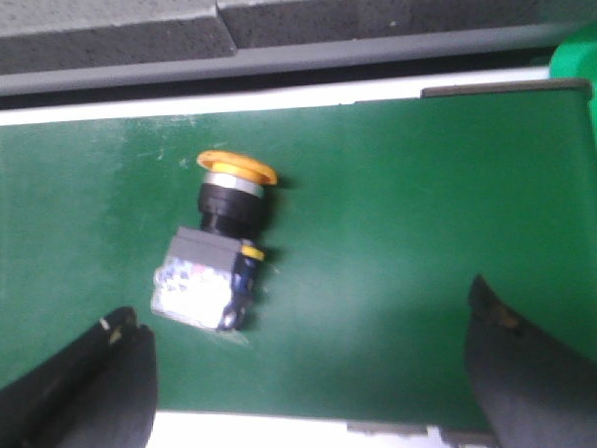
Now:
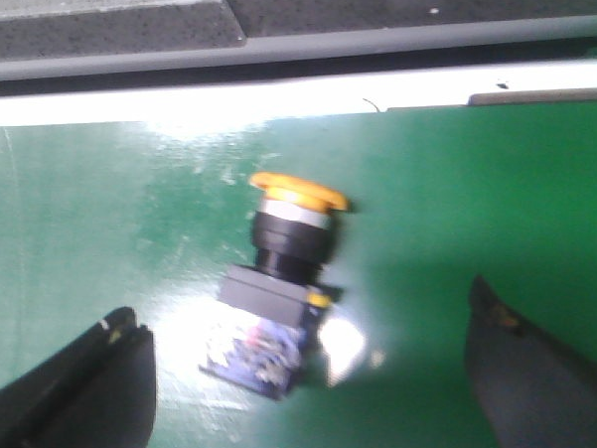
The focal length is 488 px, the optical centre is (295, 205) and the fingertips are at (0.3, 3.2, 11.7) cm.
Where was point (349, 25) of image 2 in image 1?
[323, 37]
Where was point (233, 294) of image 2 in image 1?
[181, 249]
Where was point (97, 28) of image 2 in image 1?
[111, 41]
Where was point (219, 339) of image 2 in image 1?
[167, 285]
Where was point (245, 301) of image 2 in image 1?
[190, 254]
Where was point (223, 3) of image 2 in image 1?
[217, 18]
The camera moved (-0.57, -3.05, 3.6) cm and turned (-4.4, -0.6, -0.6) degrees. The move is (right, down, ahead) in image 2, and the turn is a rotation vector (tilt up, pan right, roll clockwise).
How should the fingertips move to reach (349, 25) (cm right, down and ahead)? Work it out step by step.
Match in image 1: (323, 37)
Lens distortion: small
With the camera's turn undone = (323, 37) rotated by (4.4, 0.6, 0.6) degrees = (331, -6)
Disparity in y = -6 - 25 = -31 px
Pixels from centre = -6 - 205 = -211 px
Depth = (focal length * move down - pixels from centre * move ahead) / disparity = (488 * (-3.05) - (-211) * 3.6) / (-31) = (-1488.4 - (-759.6)) / (-31) = -728.8 / (-31) = 23.5 cm
Right of the camera = (x - centre x) * depth / focal length = (349 - 295) * 23.5 / 488 = 2.6 cm
Down from the camera = (y - centre y) * depth / focal length = (25 - 205) * 23.5 / 488 = -8.7 cm
Offset = (right, down, depth) - fingertips = (2.6, -8.7, 23.5) - (0.3, 3.2, 11.7) = (2.3, -11.9, 11.8) cm
Is that point where the fingertips would close? no
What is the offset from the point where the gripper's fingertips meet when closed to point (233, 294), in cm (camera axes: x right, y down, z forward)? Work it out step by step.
Match in image 1: (181, 249)
Lens distortion: small
With the camera's turn undone = (181, 249) rotated by (4.4, 0.6, 0.6) degrees = (187, 210)
Disparity in y = 210 - 294 = -84 px
Pixels from centre = 210 - 205 = 5 px
Depth = (focal length * move down - pixels from centre * move ahead) / disparity = (488 * (-3.05) - 5 * 3.6) / (-84) = (-1488.4 - 18) / (-84) = -1506.4 / (-84) = 17.9 cm
Right of the camera = (x - centre x) * depth / focal length = (233 - 295) * 17.9 / 488 = -2.3 cm
Down from the camera = (y - centre y) * depth / focal length = (294 - 205) * 17.9 / 488 = 3.3 cm
Offset = (right, down, depth) - fingertips = (-2.3, 3.3, 17.9) - (0.3, 3.2, 11.7) = (-2.6, 0.1, 6.2) cm
Is that point where the fingertips would close? no
